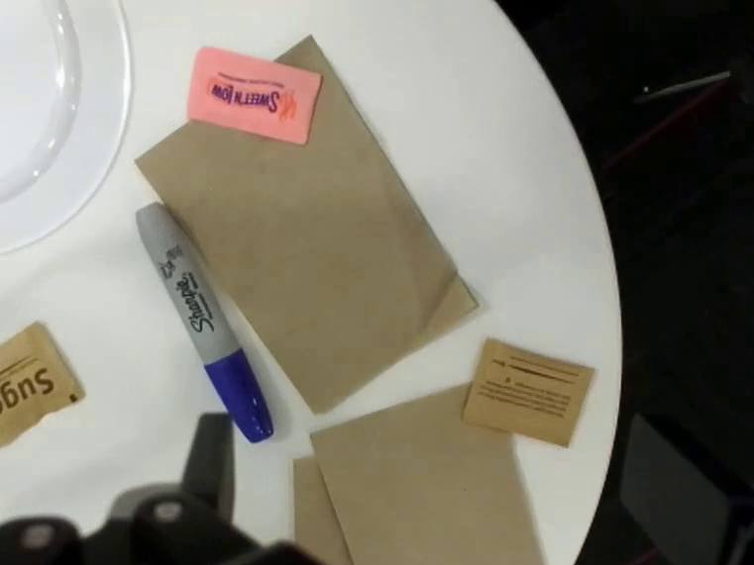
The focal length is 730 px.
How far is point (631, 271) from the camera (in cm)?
117.4
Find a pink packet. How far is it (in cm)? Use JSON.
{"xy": [255, 93], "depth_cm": 36.1}
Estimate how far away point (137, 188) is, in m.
0.374
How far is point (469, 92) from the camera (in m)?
0.365
